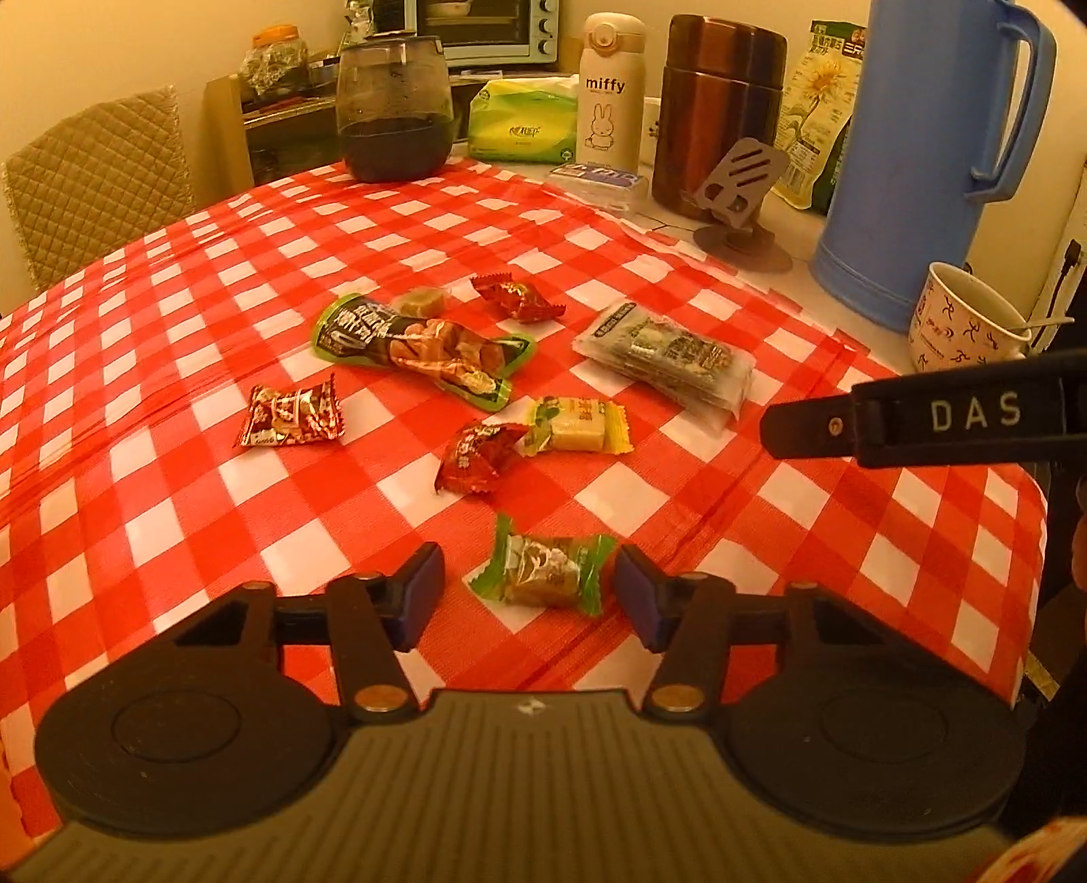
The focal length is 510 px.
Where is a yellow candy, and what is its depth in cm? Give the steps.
Position in the image: (577, 424)
Edges: (529, 426), (627, 424)
Size in the image = √((627 - 529)² + (426 - 424)²) = 98 px
Actual size ≈ 4.3 cm
Distance = focal length × actual size / size in the image = 510 × 4.3 / 98 = 22.4 cm
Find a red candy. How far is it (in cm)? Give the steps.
Position in the image: (476, 456)
Edges: (459, 495), (494, 424)
Size in the image = √((494 - 459)² + (495 - 424)²) = 79 px
Actual size ≈ 3.0 cm
Distance = focal length × actual size / size in the image = 510 × 3.0 / 79 = 19.4 cm
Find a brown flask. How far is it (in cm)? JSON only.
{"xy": [719, 109], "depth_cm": 35.5}
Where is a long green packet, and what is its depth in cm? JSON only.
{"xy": [422, 346], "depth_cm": 22.9}
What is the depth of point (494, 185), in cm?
44.6
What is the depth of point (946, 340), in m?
0.229
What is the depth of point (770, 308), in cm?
30.4
